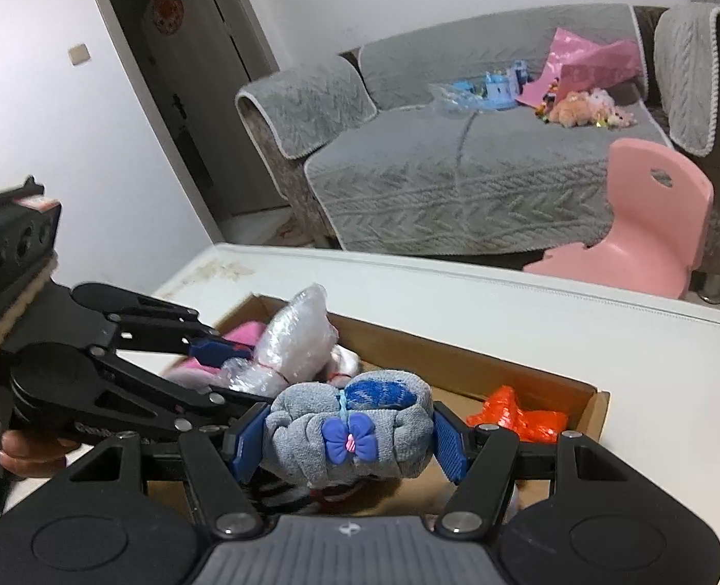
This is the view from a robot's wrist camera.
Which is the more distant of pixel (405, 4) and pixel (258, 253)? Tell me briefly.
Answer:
Between pixel (405, 4) and pixel (258, 253), the greater distance from the camera belongs to pixel (405, 4).
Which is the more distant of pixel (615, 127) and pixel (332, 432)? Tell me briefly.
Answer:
Between pixel (615, 127) and pixel (332, 432), the greater distance from the camera belongs to pixel (615, 127).
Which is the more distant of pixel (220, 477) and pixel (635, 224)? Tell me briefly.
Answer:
Between pixel (220, 477) and pixel (635, 224), the greater distance from the camera belongs to pixel (635, 224).
